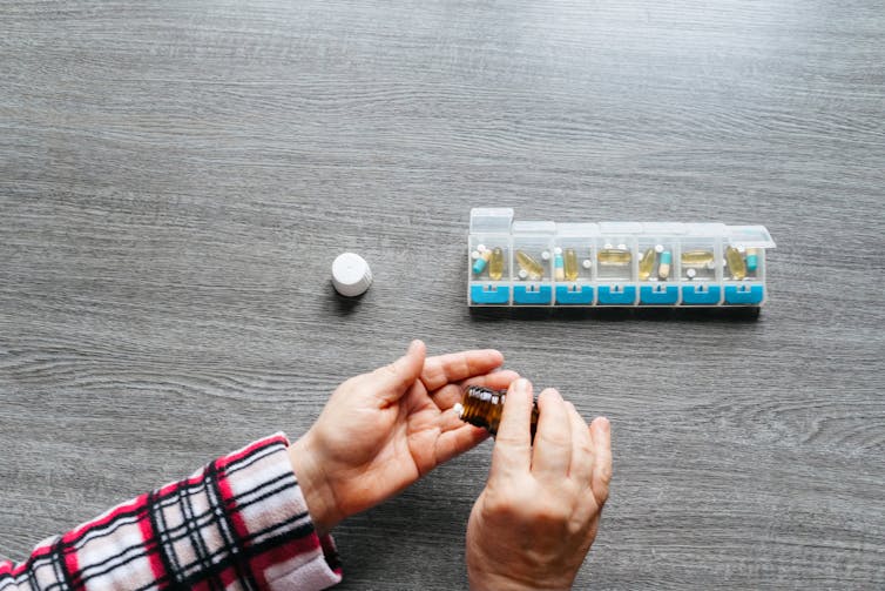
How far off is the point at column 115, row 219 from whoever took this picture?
65.3 cm
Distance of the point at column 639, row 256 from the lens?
62.3 cm
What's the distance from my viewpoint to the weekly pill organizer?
63.0 cm
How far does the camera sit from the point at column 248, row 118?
66.3 cm
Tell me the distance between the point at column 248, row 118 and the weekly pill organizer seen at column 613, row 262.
29.4 cm
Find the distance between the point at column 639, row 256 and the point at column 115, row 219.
38.7 cm
